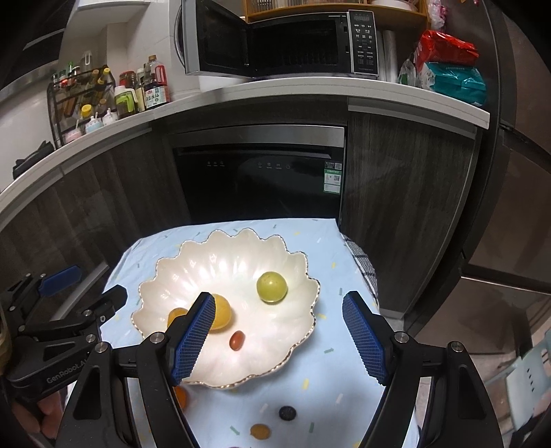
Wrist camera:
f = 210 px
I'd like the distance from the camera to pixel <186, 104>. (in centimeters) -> The camera is 48.5 centimeters from pixel <186, 104>.
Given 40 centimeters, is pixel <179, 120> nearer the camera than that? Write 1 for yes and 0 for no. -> 0
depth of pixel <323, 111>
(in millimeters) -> The camera is 412 millimeters from pixel <323, 111>.
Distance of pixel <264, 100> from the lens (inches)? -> Estimated at 17.4 inches.
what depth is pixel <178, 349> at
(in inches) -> Depth: 2.6 inches.
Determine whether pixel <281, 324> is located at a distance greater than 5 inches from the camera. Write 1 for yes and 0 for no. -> 1
